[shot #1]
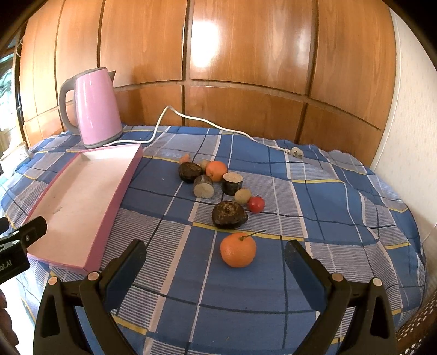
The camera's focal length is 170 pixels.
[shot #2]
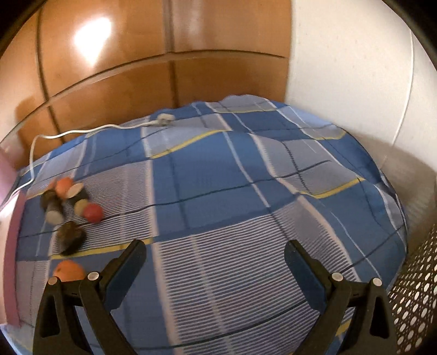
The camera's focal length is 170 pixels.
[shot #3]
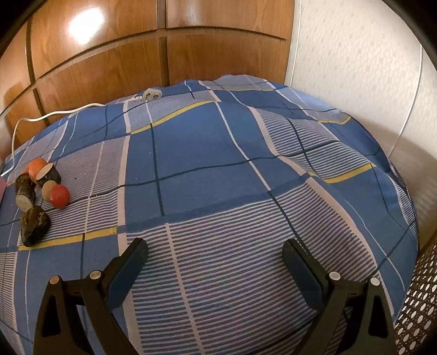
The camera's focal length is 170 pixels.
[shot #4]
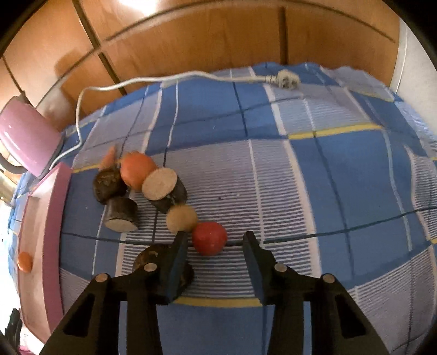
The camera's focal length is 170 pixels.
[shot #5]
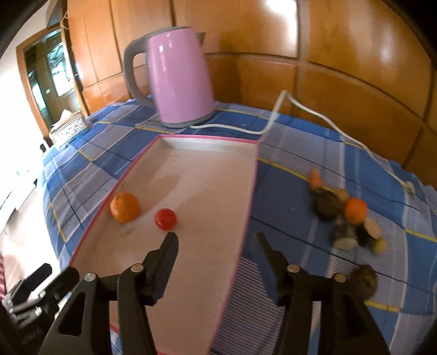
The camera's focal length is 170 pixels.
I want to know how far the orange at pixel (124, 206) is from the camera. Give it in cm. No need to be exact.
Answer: I'd say 18 cm.
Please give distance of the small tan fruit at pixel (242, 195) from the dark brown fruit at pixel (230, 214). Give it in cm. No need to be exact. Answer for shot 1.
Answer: My estimate is 5 cm.
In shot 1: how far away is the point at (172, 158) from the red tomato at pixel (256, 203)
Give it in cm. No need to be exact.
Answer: My estimate is 21 cm.
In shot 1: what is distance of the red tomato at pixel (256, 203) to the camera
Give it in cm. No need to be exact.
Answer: Somewhere near 24 cm.
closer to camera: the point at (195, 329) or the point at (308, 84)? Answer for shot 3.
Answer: The point at (195, 329) is closer.
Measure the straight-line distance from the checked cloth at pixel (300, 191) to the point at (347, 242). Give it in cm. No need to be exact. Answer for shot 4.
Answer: approx 6 cm
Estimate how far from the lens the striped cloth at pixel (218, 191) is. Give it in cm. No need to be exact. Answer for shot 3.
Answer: I'd estimate 14 cm.
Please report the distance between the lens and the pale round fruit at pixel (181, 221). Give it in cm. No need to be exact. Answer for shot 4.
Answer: The depth is 12 cm.
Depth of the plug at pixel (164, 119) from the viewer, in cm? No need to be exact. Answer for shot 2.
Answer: It's roughly 32 cm from the lens.
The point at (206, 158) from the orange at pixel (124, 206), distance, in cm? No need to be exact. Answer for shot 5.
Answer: My estimate is 15 cm.
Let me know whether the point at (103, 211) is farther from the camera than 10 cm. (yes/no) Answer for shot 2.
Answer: Yes
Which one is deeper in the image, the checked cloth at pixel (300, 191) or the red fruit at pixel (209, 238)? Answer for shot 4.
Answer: the checked cloth
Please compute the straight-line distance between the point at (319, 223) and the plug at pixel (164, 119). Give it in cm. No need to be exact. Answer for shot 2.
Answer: Approximately 33 cm.
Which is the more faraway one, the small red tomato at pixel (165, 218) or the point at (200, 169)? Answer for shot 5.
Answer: The point at (200, 169) is further.
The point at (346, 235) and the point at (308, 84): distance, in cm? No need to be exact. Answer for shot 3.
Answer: Close to 48 cm.
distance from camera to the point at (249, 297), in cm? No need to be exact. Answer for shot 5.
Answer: Estimated at 14 cm.
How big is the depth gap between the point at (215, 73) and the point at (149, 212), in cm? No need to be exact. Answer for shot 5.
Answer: Roughly 19 cm.
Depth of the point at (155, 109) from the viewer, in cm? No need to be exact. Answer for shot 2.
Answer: Somewhere near 40 cm.
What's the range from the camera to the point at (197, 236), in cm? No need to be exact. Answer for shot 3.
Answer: 11 cm from the camera.
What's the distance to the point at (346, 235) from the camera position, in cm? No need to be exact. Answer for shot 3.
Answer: I'd estimate 9 cm.
